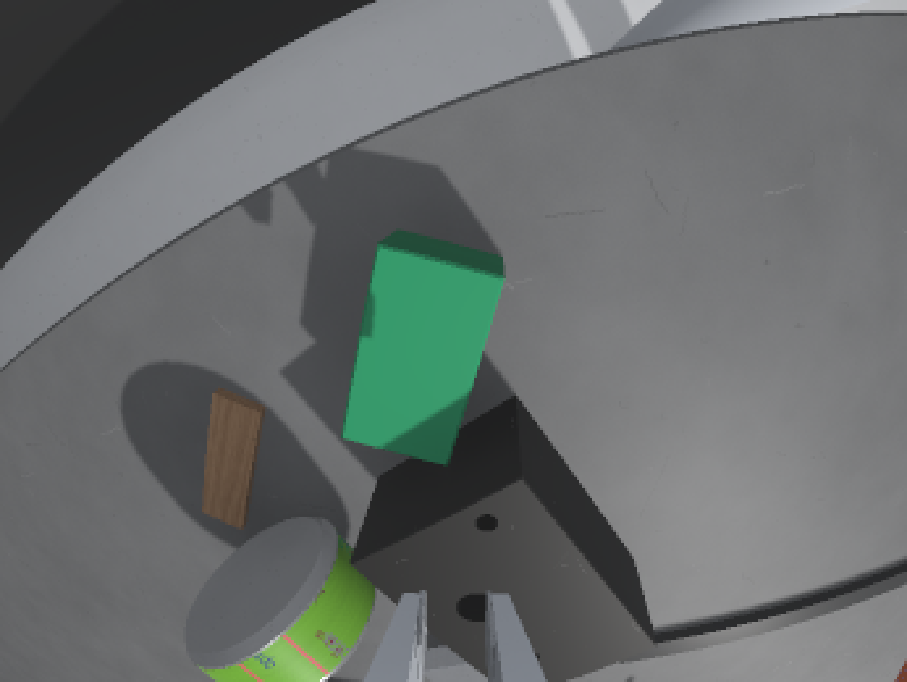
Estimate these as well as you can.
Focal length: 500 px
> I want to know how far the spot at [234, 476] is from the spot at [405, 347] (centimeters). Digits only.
11.6
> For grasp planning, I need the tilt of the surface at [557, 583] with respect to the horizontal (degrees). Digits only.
0
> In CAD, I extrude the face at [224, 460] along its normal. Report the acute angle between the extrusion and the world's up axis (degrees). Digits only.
0
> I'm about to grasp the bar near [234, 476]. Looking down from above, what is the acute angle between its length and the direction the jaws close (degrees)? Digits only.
69
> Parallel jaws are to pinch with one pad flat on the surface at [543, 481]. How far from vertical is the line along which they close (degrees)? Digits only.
89
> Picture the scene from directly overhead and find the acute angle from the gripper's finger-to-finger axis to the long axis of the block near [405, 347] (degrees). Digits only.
76
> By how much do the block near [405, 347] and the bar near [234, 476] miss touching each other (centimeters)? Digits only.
4.3
